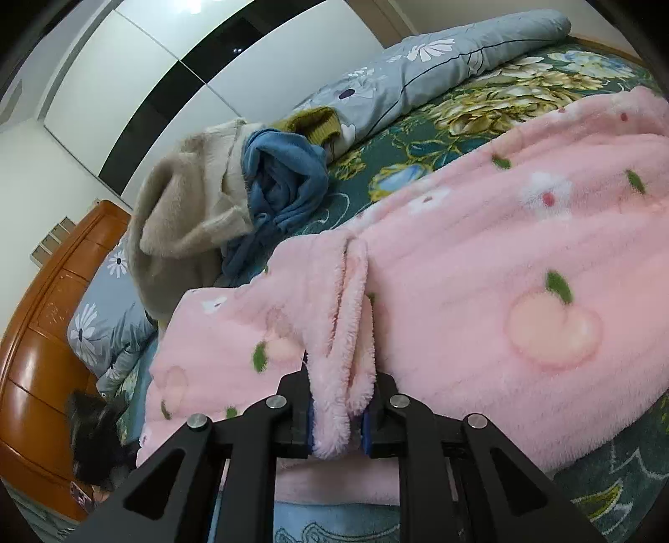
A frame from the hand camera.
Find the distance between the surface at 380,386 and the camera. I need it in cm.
8.7 centimeters

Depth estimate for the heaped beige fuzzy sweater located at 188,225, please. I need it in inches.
11.5 inches

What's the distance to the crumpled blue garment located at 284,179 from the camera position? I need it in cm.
29.6 centimeters

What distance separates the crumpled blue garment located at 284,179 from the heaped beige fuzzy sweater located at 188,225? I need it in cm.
14.1 centimeters

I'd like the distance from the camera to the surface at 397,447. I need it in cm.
6.4 centimeters

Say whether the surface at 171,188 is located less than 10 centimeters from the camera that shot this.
No

